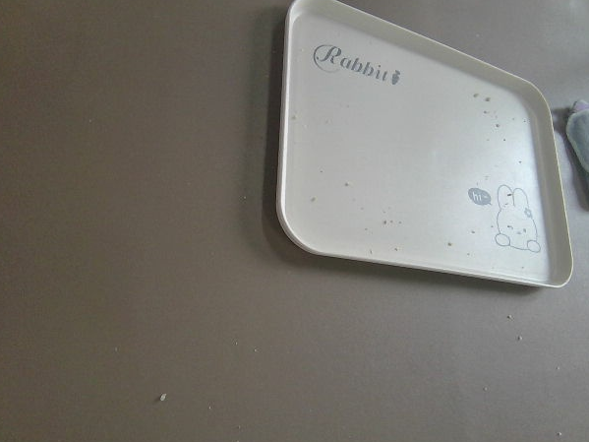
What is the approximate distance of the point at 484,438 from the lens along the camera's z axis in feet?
1.14

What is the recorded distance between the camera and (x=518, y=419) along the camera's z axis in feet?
1.21

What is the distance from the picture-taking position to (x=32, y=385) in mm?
236

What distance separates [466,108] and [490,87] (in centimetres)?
5.1

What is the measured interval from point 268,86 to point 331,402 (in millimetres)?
233

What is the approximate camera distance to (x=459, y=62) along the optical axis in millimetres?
450

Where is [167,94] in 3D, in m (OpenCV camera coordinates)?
(-0.086, -0.086, 0.313)

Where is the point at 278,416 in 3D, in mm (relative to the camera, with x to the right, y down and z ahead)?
(-10, 123, 285)

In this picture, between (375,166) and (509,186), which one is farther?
(509,186)

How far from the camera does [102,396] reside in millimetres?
247

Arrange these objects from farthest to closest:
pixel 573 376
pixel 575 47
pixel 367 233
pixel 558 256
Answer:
pixel 575 47, pixel 558 256, pixel 573 376, pixel 367 233

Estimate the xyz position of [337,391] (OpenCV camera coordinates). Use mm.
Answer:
(29, 115, 307)

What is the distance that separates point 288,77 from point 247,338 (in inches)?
7.60

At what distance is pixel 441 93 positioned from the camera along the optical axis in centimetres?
43.3

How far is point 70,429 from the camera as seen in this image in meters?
0.24

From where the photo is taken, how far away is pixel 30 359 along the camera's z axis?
238 mm

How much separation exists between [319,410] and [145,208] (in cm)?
17.1

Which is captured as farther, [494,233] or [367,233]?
[494,233]

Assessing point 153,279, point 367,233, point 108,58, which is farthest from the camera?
point 367,233

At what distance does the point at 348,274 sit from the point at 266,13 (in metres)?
0.22

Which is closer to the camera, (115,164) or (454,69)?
(115,164)

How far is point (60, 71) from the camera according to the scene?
0.29m

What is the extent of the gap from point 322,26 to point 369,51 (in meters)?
0.05
